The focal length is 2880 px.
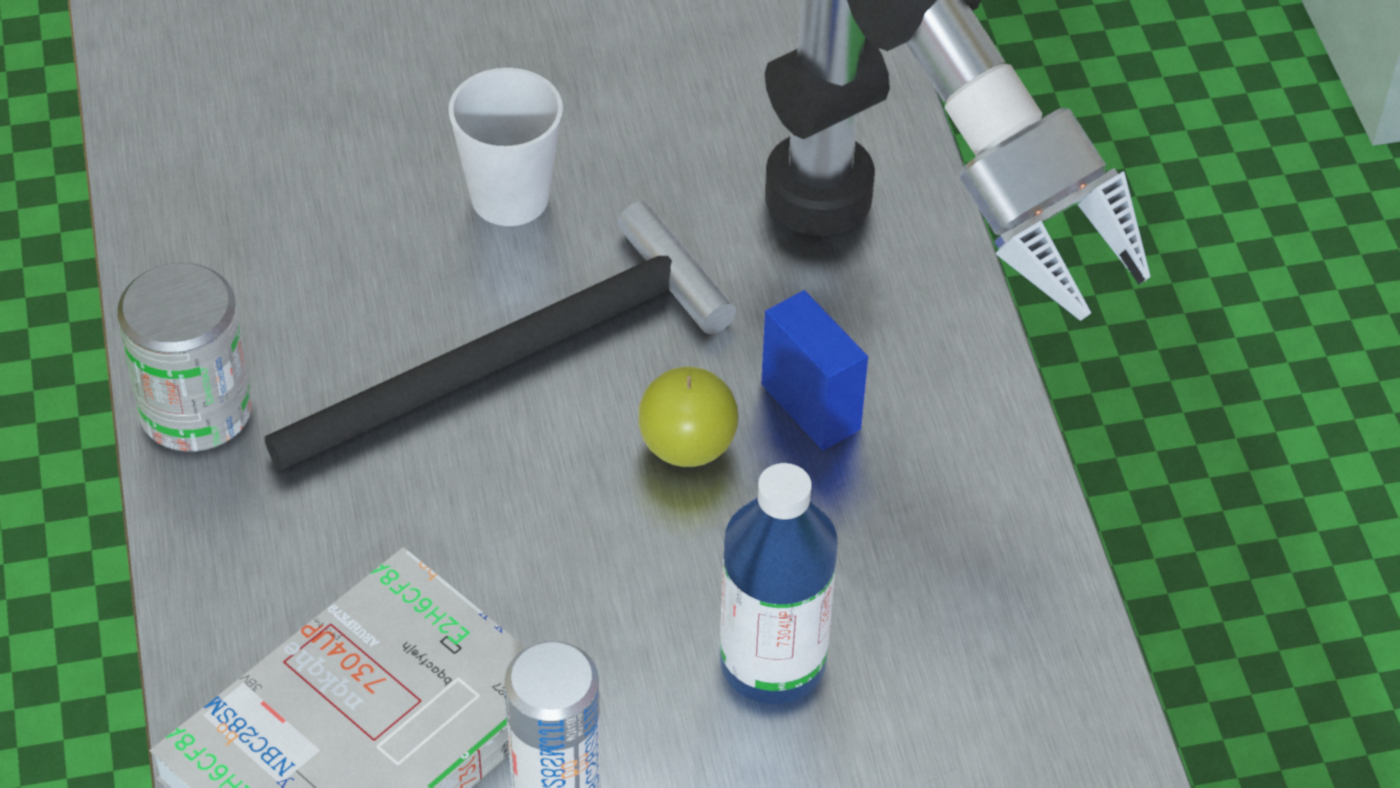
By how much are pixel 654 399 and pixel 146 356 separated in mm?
321

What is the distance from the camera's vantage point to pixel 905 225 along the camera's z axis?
2013 mm

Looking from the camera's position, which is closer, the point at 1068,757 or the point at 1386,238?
the point at 1068,757

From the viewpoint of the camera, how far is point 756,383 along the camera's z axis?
1922 millimetres

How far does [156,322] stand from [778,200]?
0.447m

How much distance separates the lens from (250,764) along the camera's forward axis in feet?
5.553

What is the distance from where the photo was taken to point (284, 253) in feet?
6.517

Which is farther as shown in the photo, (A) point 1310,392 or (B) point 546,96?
(A) point 1310,392

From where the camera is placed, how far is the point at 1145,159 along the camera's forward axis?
3.088 metres

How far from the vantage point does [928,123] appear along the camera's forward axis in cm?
207.5

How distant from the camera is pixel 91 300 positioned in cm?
293.7

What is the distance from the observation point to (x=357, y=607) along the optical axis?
176.4 cm

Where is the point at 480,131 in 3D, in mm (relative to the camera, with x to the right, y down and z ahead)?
(-153, -183, 2002)

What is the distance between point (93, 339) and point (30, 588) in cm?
30.7

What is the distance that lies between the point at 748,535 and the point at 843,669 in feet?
0.517

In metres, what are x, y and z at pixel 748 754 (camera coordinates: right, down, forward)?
(0.029, 0.218, 1.741)

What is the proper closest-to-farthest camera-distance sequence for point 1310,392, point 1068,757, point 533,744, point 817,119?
point 533,744
point 1068,757
point 817,119
point 1310,392
